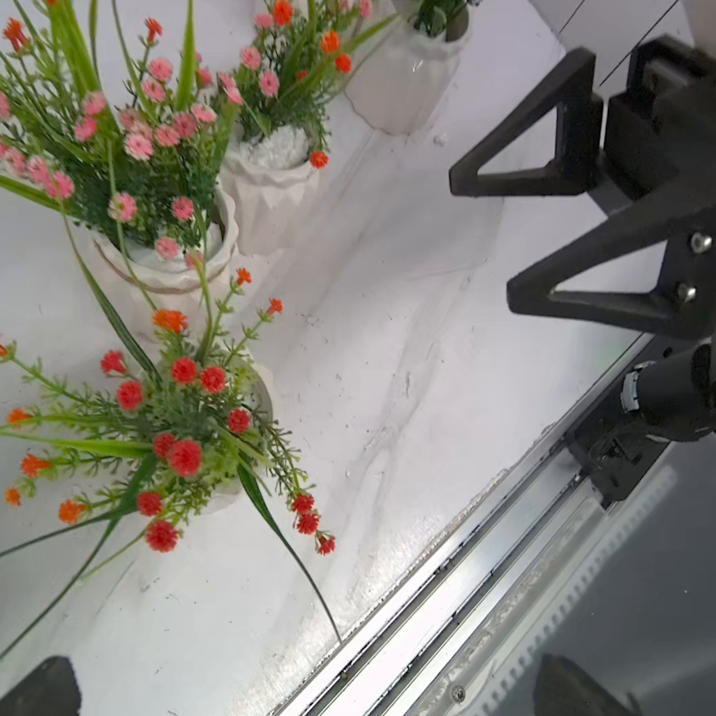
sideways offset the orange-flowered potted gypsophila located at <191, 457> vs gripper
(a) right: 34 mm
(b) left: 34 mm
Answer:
(b) left: 34 mm
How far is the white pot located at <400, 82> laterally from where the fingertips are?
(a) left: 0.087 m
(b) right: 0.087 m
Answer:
(b) right: 0.087 m
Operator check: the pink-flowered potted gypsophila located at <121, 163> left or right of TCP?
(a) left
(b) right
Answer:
(a) left
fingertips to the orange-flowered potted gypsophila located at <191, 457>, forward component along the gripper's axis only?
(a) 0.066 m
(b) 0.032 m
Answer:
(a) 0.066 m
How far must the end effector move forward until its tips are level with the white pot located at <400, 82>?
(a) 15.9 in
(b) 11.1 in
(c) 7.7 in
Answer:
(a) 15.9 in
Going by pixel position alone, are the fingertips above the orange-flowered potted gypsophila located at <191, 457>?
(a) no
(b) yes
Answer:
(a) no
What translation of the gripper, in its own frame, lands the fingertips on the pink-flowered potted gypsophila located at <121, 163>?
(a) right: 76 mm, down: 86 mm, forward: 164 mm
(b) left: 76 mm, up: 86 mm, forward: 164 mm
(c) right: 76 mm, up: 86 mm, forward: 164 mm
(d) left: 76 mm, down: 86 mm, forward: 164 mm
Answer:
(b) left: 76 mm, up: 86 mm, forward: 164 mm
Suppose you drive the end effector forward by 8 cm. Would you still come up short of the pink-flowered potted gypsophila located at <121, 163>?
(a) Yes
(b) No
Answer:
(a) Yes
